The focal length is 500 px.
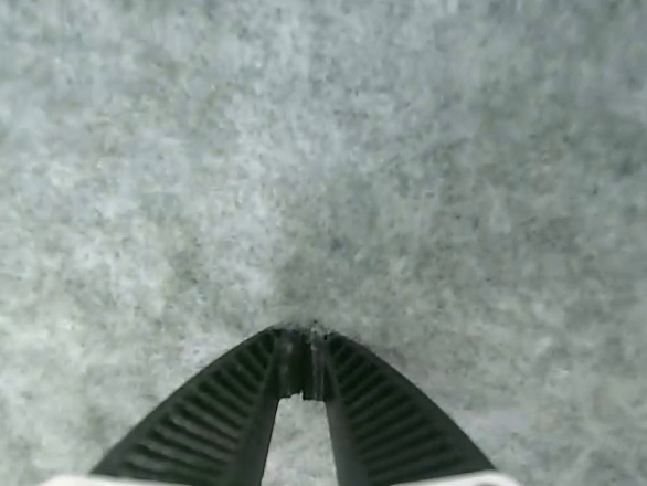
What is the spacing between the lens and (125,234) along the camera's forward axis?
11.7cm

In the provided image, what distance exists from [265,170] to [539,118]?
2.49 inches

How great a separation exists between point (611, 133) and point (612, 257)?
1.16 inches

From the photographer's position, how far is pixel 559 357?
0.125 m

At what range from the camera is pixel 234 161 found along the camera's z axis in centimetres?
11.4

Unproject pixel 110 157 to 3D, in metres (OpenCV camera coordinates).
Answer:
(-0.048, -0.019, 0.113)

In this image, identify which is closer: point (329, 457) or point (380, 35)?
point (380, 35)

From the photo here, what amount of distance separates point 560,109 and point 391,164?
0.130 feet

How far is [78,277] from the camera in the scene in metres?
0.120

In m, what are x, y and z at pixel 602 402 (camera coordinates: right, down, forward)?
(0.071, 0.041, 0.128)

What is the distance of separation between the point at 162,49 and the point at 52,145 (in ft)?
0.108

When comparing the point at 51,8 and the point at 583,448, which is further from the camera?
the point at 583,448

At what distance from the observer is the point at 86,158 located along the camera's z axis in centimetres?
11.3

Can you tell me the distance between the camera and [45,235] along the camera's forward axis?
117 millimetres

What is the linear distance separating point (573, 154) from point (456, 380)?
61 millimetres

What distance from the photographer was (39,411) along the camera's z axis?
12.9cm

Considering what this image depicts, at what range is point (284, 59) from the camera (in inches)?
4.33

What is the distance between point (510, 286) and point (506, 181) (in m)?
0.025

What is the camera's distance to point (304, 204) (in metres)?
0.117

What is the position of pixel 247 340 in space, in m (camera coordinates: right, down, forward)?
(-0.018, 0.023, 0.117)
